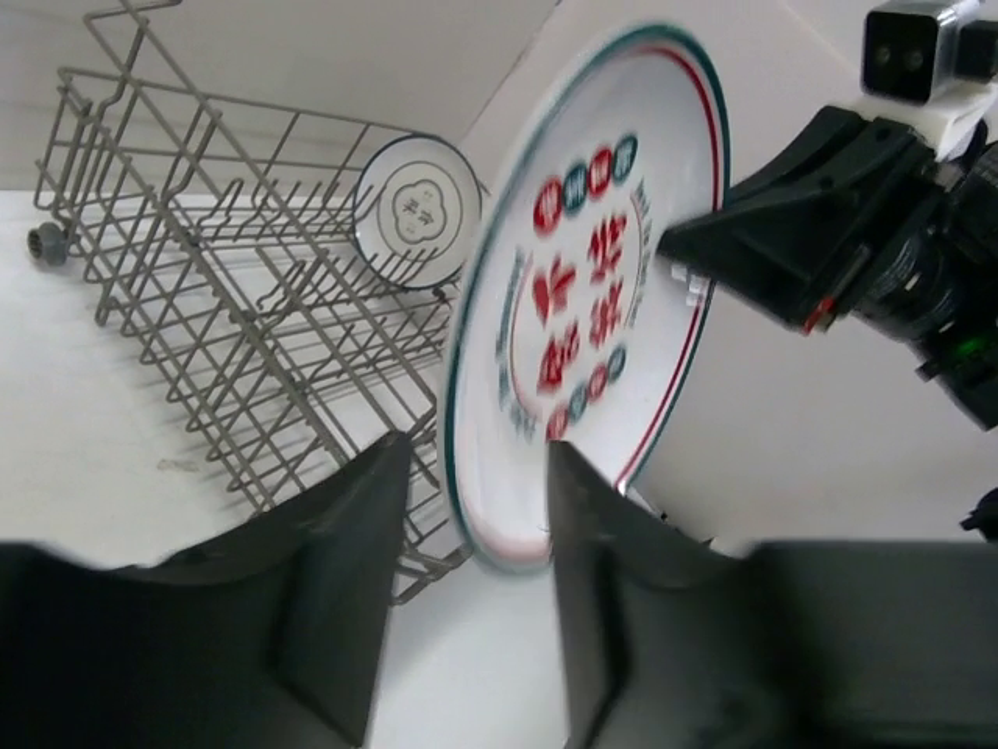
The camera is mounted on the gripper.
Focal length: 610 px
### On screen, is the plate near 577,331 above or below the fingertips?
Above

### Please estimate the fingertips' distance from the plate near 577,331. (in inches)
Around 4.4 in

